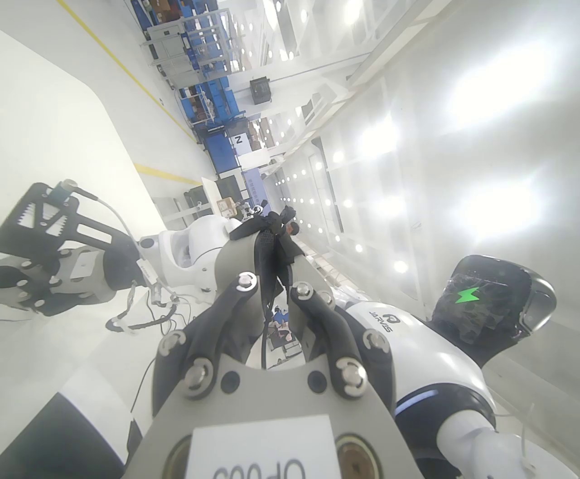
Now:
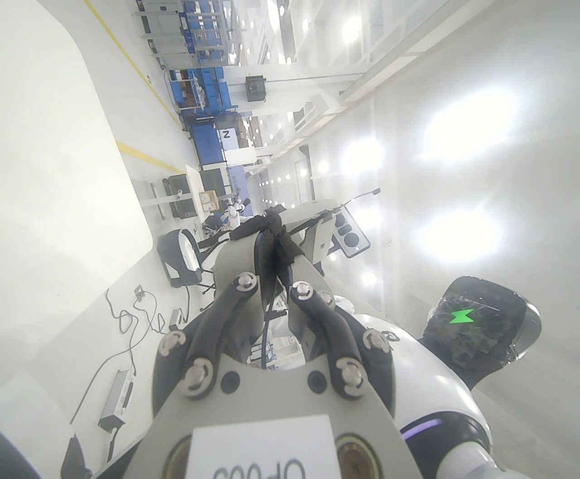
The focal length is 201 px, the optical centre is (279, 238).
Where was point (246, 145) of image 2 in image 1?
[259, 147]
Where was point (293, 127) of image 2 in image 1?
[303, 122]
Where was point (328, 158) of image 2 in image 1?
[343, 147]
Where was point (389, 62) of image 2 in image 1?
[395, 36]
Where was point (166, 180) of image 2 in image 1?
[187, 193]
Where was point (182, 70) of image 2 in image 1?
[190, 87]
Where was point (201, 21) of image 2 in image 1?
[202, 37]
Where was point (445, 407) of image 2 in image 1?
[445, 379]
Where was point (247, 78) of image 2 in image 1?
[251, 82]
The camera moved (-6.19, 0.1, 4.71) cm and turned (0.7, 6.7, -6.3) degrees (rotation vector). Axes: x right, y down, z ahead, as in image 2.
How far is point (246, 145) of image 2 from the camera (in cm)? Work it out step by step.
In image 1: (259, 147)
Lens distortion: small
With the camera's turn undone = (259, 147) rotated by (-0.7, -6.7, 6.3) degrees = (245, 146)
Parallax in x = 245 - 246 = -1 px, too small to triangulate
Estimated depth ≈ 663.0 cm
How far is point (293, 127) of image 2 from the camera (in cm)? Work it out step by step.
In image 1: (303, 122)
Lens distortion: small
With the camera's turn undone = (303, 122) rotated by (-0.7, -6.7, 6.3) degrees = (292, 128)
Parallax in x = 292 - 293 = -1 px, too small to triangulate
Estimated depth ≈ 664.6 cm
